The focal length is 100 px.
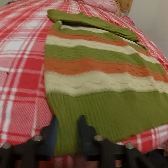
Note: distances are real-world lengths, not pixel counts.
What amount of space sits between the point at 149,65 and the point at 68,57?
0.232 metres

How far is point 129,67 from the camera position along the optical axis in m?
0.199

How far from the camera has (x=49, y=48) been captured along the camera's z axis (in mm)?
180

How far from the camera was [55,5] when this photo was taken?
1.967 ft

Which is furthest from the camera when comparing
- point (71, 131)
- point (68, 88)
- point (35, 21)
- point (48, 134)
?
point (35, 21)

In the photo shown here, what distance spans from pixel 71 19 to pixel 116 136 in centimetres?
33.5

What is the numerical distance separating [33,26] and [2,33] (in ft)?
0.314

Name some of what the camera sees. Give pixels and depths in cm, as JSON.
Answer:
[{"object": "knit sweater", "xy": [97, 71], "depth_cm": 16.0}]

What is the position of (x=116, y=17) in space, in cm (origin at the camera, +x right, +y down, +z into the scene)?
(37.3, -71.5, 90.6)

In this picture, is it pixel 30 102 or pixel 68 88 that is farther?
pixel 68 88

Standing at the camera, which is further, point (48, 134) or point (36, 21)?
point (36, 21)

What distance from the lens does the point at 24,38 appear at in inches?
7.77

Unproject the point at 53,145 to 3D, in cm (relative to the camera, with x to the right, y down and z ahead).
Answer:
(-2.4, 5.1, 7.2)

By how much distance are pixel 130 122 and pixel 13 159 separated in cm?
14.1

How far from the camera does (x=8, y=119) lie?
3.55 inches

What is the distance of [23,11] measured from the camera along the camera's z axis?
0.364 m

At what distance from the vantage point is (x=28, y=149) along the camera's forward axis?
5.5 cm

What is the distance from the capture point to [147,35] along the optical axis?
5.429 feet
